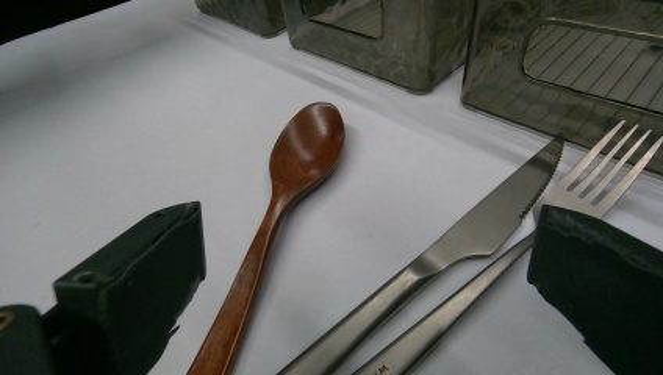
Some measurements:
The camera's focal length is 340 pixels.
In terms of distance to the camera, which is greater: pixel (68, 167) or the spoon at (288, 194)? pixel (68, 167)
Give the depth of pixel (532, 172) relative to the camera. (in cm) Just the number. 17.1
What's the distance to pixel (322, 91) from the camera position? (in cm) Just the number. 25.2
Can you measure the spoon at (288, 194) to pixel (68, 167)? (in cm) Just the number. 17.6
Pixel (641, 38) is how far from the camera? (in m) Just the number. 0.139
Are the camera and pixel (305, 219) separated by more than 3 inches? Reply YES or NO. YES
